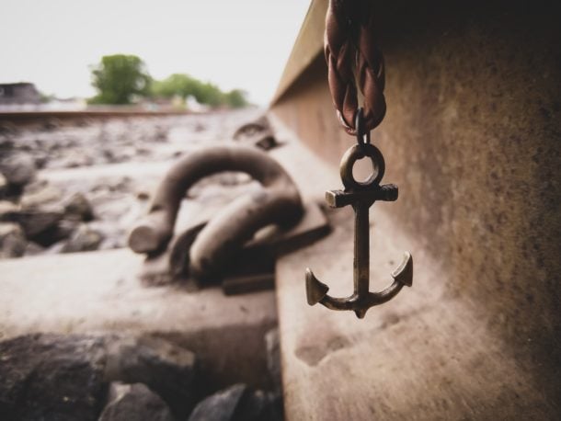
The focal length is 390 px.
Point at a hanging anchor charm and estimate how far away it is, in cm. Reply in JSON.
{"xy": [361, 232], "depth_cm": 7.4}
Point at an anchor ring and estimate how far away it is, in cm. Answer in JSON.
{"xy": [358, 155], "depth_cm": 6.9}
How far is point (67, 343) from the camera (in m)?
0.106
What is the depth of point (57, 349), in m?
0.104
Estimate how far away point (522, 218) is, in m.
0.076
